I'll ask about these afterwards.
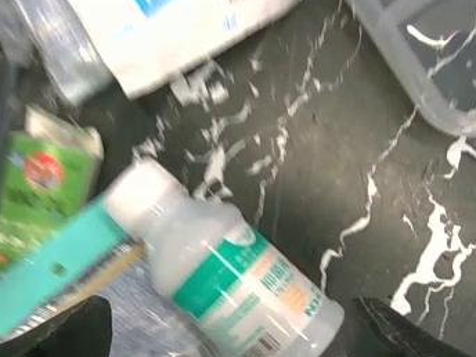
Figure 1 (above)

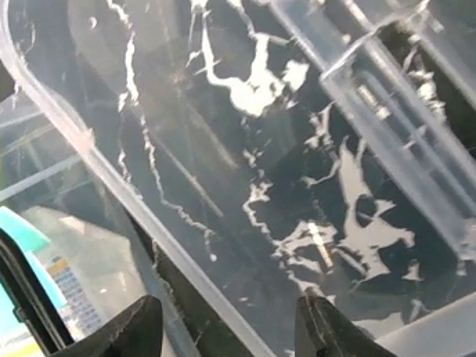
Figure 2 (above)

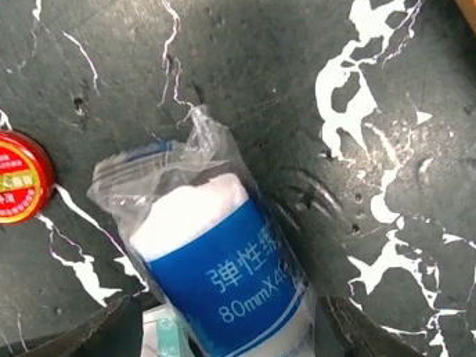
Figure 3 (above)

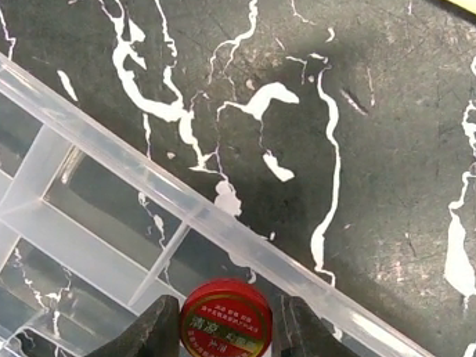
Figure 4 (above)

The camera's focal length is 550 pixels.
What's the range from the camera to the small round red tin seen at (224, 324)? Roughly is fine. 14 centimetres.
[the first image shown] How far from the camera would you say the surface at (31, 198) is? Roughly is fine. 22 centimetres.
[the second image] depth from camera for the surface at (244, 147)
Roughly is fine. 16 centimetres.
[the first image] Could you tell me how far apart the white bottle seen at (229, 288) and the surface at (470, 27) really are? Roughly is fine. 15 centimetres.
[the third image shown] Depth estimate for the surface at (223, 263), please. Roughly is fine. 13 centimetres.
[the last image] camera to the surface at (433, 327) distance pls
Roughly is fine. 17 centimetres.
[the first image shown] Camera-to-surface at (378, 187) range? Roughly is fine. 23 centimetres.
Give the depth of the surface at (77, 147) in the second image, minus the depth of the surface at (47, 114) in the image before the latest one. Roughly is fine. 4 centimetres.
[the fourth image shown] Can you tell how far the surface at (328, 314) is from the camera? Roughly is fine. 17 centimetres.
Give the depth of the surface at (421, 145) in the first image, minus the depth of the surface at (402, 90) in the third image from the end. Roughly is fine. 10 centimetres.
